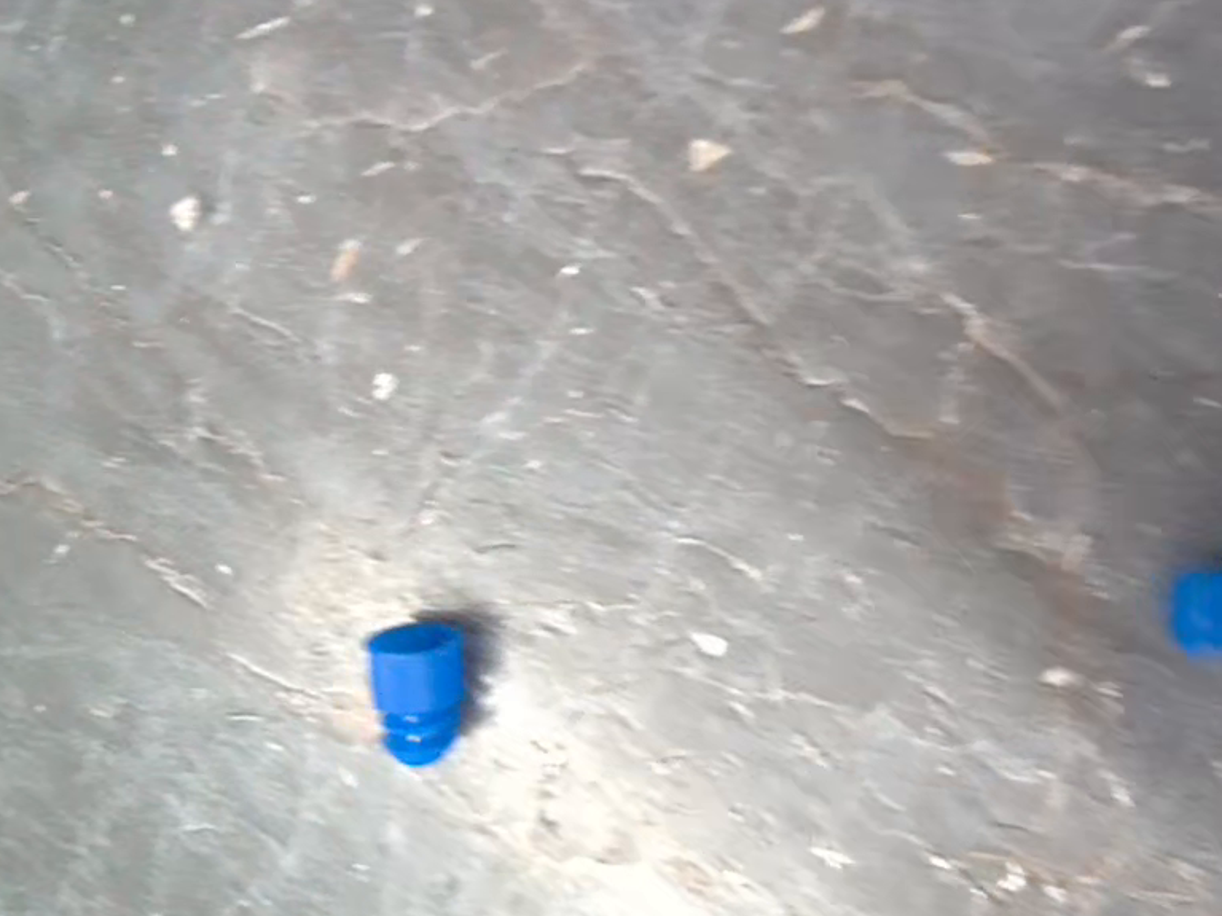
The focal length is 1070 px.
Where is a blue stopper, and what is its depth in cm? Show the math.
Position in the image: (419, 657)
Edges: (414, 624), (427, 763)
Size in the image = sqrt((427 - 414)**2 + (763 - 624)**2) = 140 px
Actual size ~ 2.3 cm
Distance from the camera = focal length * actual size / size in the image = 1070 * 2.3 / 140 = 17.6 cm
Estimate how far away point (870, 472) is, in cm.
17.6
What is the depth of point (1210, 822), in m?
0.173
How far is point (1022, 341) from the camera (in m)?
0.170
